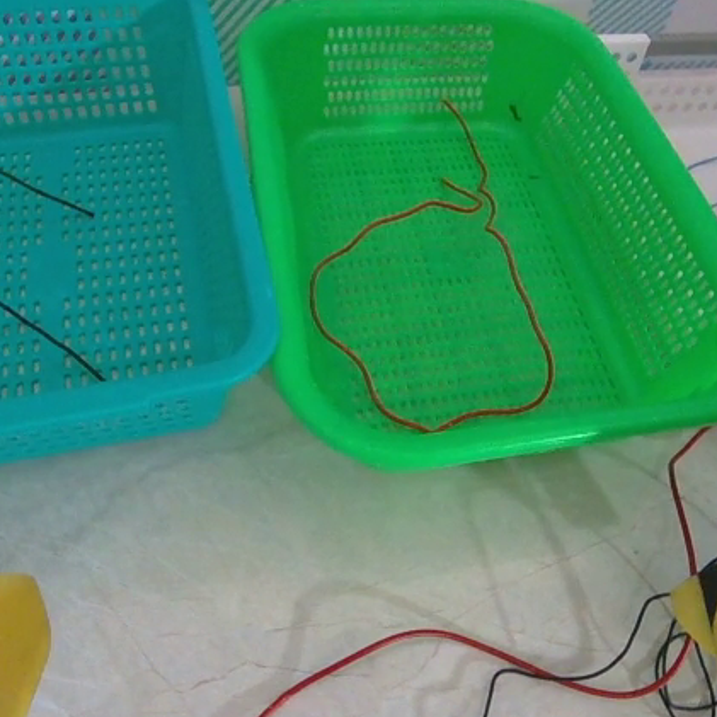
1. Give me the side offset to the green basket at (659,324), measured from the fingertips. In centimetres, please. Tell me briefly.
Maybe 17.8 centimetres to the right.
2. If we only count the gripper's forward direction, how far is the green basket from the fingertips? In centimetres, please. Tell me briefly.
31.5 centimetres in the pointing direction.
